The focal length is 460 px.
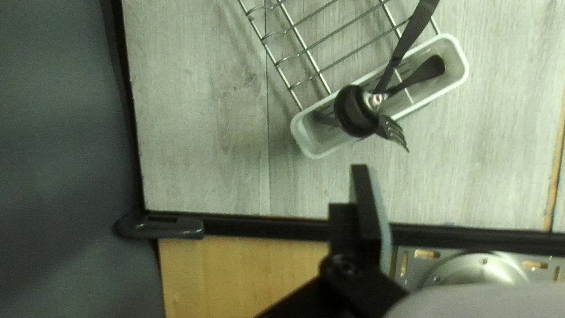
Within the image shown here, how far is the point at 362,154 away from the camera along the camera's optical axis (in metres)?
0.500

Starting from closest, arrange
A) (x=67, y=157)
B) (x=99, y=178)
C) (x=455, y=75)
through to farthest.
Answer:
1. (x=455, y=75)
2. (x=67, y=157)
3. (x=99, y=178)

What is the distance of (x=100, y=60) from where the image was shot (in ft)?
1.725

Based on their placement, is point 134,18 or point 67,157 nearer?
point 67,157

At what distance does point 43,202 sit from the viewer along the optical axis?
0.434 meters

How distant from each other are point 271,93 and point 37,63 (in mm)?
222

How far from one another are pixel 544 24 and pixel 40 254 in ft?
1.709

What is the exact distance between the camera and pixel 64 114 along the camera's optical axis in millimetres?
471

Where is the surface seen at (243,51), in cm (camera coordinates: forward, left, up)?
(50.1, 4.0, 11.4)

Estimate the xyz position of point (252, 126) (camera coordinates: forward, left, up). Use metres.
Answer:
(0.518, 0.032, 0.036)

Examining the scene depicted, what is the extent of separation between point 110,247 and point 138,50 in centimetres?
22.1

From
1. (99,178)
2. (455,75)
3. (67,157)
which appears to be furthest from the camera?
(99,178)

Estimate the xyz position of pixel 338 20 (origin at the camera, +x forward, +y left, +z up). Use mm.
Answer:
(471, -58, 142)

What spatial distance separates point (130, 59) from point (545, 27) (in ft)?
1.429

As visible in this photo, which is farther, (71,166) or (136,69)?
(136,69)

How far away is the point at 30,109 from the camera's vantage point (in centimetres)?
43.1

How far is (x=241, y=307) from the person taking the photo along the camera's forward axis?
578 mm

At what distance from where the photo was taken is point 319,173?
515 mm

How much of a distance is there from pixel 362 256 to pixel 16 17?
0.432 metres

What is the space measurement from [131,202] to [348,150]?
10.69 inches

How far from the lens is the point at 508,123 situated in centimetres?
46.1

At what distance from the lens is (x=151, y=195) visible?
1.847 feet

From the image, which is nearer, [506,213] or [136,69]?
[506,213]
